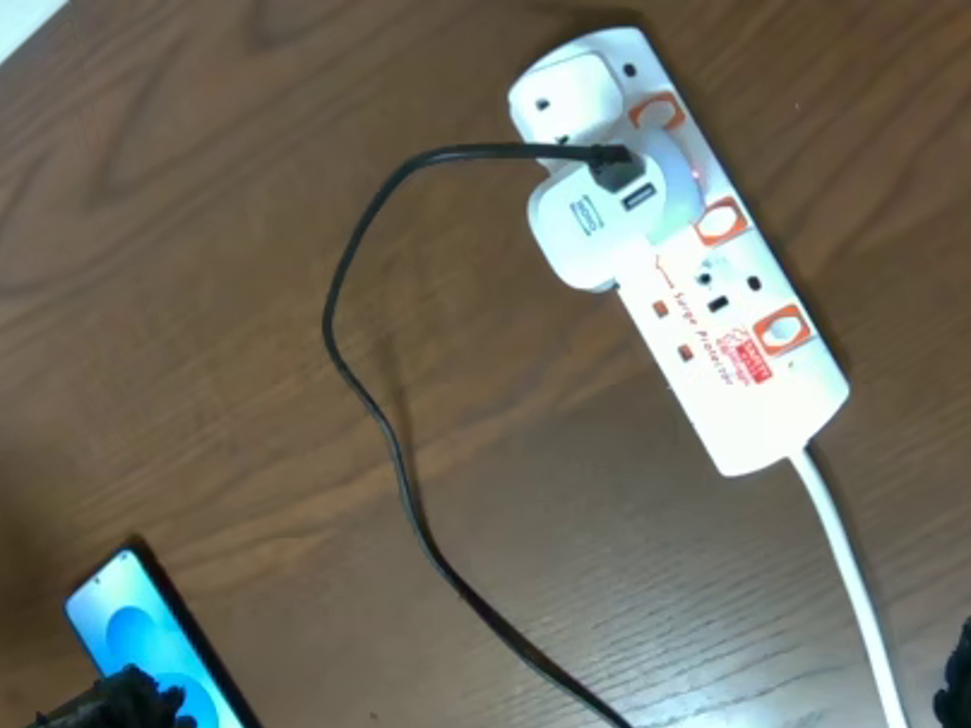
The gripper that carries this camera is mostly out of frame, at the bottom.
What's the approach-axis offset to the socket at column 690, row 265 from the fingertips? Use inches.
Still 10.4 in.

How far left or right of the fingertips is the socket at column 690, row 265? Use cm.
It's 6.9 cm to the right.

